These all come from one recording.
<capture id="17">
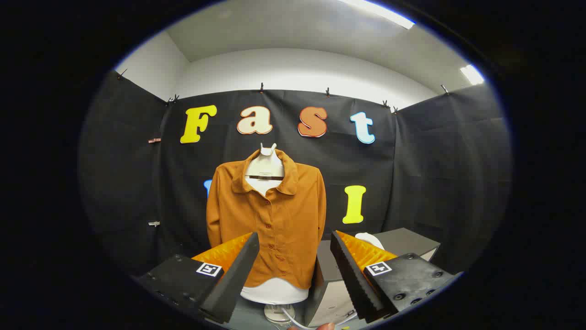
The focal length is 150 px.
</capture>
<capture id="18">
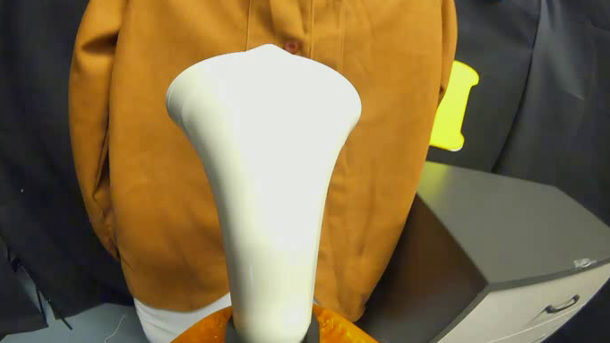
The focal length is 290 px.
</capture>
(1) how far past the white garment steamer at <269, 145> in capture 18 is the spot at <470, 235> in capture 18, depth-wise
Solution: 14.6 centimetres
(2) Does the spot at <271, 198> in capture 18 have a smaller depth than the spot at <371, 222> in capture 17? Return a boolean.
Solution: true
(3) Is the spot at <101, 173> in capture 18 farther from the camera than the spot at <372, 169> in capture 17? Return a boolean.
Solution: false
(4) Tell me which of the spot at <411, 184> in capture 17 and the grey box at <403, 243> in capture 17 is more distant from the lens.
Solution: the spot at <411, 184> in capture 17
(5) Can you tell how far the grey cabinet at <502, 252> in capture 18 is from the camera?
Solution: 22.6 centimetres
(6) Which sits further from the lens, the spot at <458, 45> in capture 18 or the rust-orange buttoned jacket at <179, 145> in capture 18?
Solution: the spot at <458, 45> in capture 18
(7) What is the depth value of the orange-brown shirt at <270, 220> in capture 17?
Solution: 48.6 centimetres
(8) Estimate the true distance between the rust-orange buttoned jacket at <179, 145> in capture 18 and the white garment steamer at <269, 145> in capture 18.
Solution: 20.8 centimetres
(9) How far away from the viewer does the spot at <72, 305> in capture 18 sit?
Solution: 89.5 centimetres
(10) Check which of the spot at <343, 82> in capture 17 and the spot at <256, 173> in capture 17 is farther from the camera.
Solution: the spot at <343, 82> in capture 17
